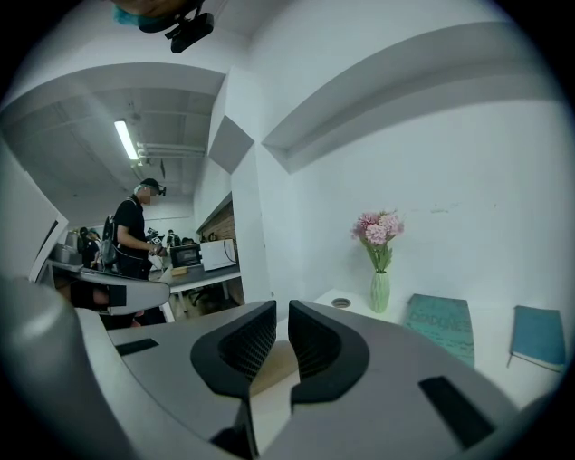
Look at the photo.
Q: What is the true 3D distance from point 356,234 to point 206,273, in m?
A: approximately 1.127 m
Q: distance camera point 273,168
(Unit: m)
A: approximately 0.626 m
Q: Point 244,178 or point 356,234: which one is nearer the camera?
A: point 356,234
Q: Okay, point 335,263 versus point 256,252: which one's closer to the camera?
A: point 335,263
Q: How far back from the lens is point 254,181, in m?
A: approximately 0.604 m
Q: I'm wondering how far point 254,181 is from point 273,168. (Unit: m)
A: approximately 0.109 m
